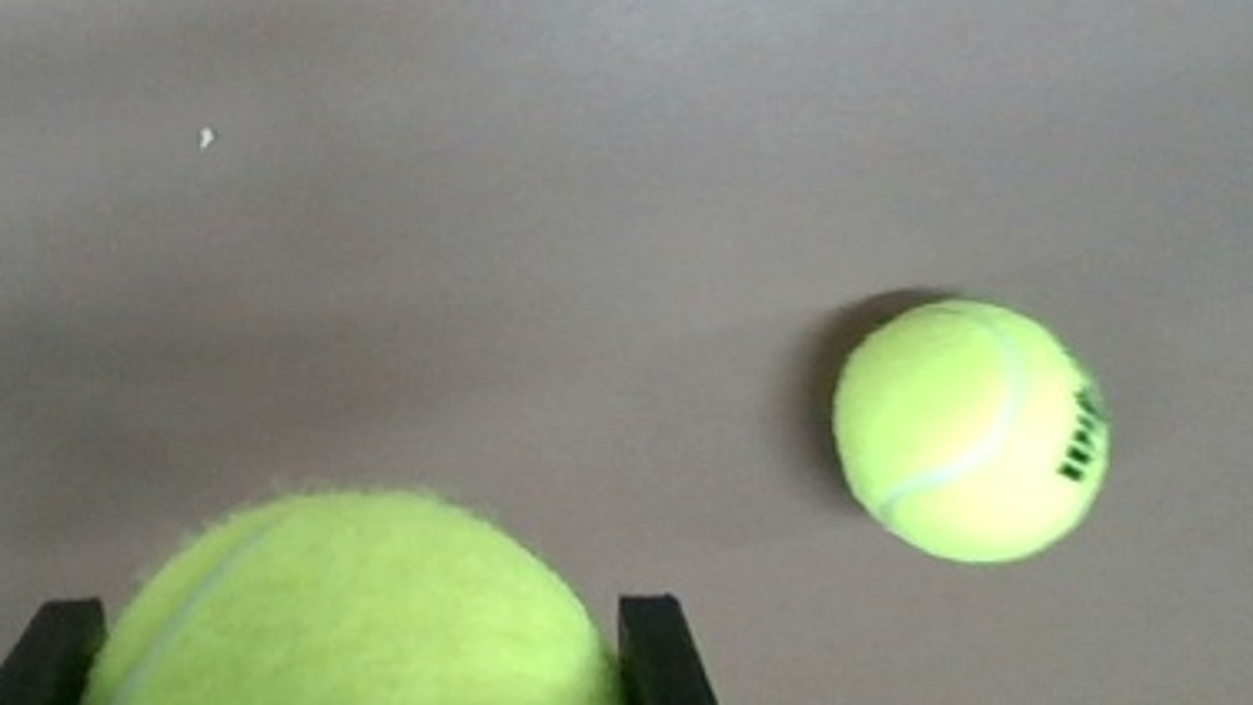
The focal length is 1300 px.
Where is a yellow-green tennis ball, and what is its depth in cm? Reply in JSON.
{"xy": [967, 422], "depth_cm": 31.9}
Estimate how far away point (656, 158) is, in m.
0.36
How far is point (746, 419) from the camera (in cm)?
37.6
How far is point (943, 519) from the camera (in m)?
0.33
